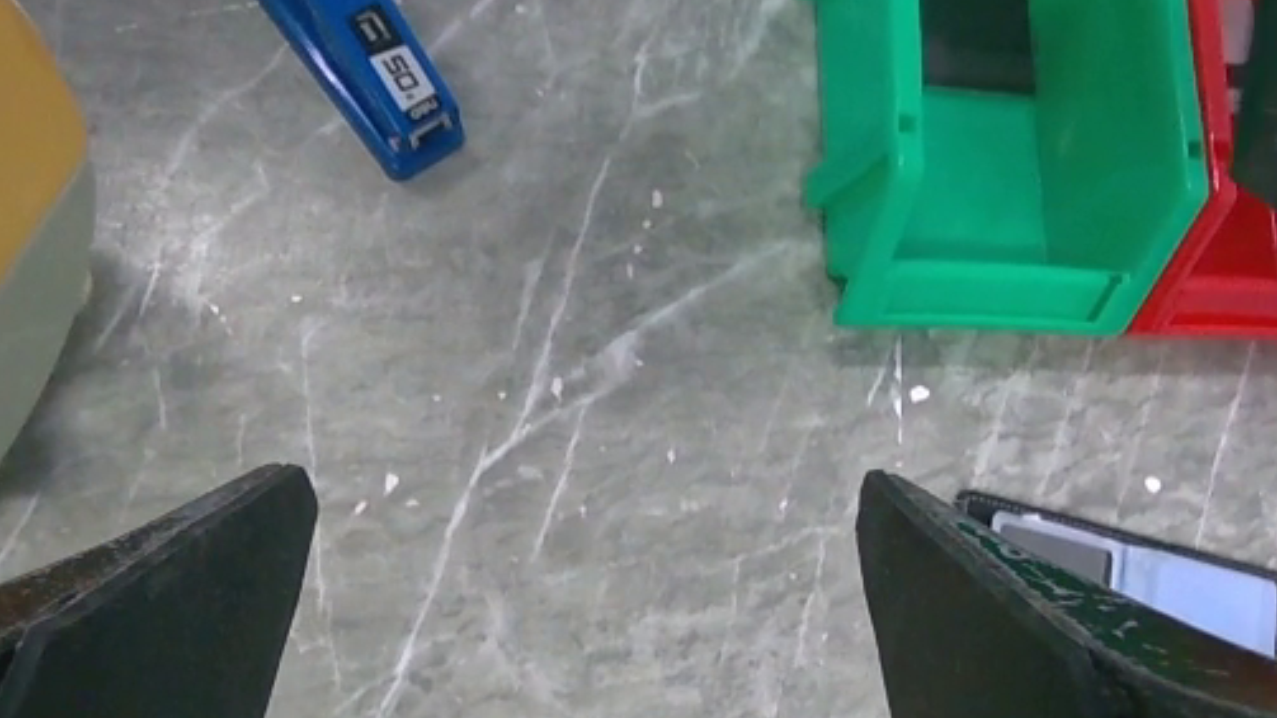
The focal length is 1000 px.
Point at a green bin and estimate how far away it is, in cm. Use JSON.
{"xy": [993, 201], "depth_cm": 41.4}
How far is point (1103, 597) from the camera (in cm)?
9.9
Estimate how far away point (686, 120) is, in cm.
38.9
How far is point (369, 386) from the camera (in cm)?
34.6
